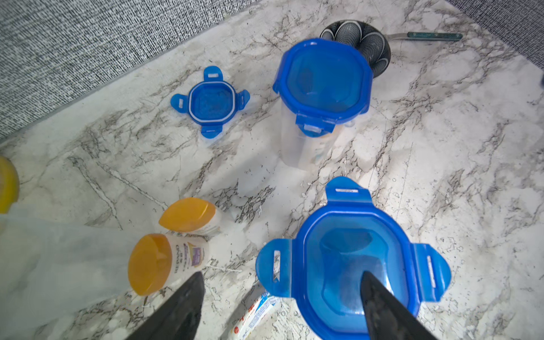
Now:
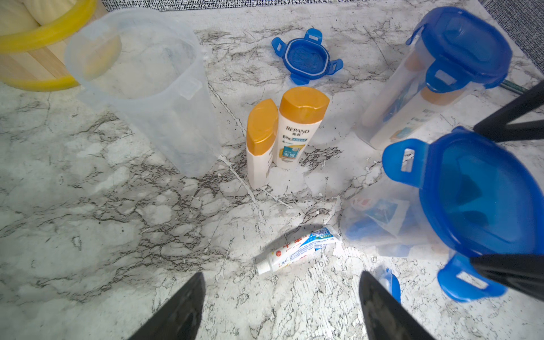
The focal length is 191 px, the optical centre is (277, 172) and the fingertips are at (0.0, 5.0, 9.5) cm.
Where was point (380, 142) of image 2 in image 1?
[306, 166]
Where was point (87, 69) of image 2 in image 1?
out of view
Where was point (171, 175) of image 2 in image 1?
[115, 294]
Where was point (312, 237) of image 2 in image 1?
[263, 297]
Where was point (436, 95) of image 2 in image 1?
[319, 137]
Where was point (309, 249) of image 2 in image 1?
[266, 308]
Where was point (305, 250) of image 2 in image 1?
[262, 311]
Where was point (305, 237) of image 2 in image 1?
[257, 302]
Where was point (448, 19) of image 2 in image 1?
[300, 60]
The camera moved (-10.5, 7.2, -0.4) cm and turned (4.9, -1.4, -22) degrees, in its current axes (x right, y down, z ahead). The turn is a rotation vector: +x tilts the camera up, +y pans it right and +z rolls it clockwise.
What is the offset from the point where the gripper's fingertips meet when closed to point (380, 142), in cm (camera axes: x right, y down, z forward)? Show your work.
Match in image 1: (306, 166)
Lens distortion: small
Without the rotation = (306, 166) rotated by (-4.9, 1.4, 22) degrees = (308, 194)
Shift in x = 308 - 380 = -72 px
Pixels from centre = 308 - 277 = 31 px
Depth = (focal length × move right - pixels from centre × move ahead) / shift = (191 × (-10.5) - 31 × (-0.4)) / (-72) = (-2005.5 - (-12.4)) / (-72) = -1993.1 / (-72) = 27.7 cm
Right of the camera ≈ 14.9 cm
Down from the camera ≈ -4.1 cm
From the fingertips = (right, down, depth) - fingertips = (14.9, -4.1, 27.7) - (0.0, 5.0, 9.5) = (14.9, -9.1, 18.2) cm
If I closed now, would that point be between the fingertips? no
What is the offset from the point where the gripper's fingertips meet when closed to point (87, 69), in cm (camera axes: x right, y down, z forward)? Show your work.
Match in image 1: out of view, so can't triangulate
Depth by eye ≈ 12.4 cm
Right of the camera ≈ -12.4 cm
Down from the camera ≈ -6.3 cm
From the fingertips = (right, down, depth) - fingertips = (-12.4, -6.3, 12.4) - (0.0, 5.0, 9.5) = (-12.4, -11.3, 2.9) cm
If I closed now, would that point be between the fingertips? no
